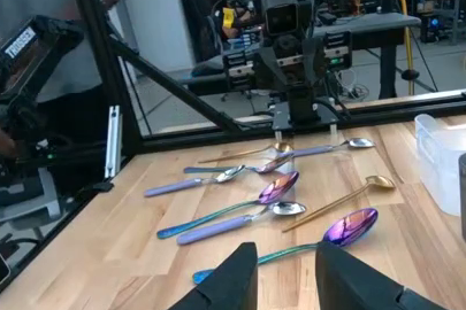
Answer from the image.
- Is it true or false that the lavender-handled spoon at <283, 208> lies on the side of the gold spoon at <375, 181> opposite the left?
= false
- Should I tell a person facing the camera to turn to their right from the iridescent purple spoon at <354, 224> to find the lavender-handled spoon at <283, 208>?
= yes
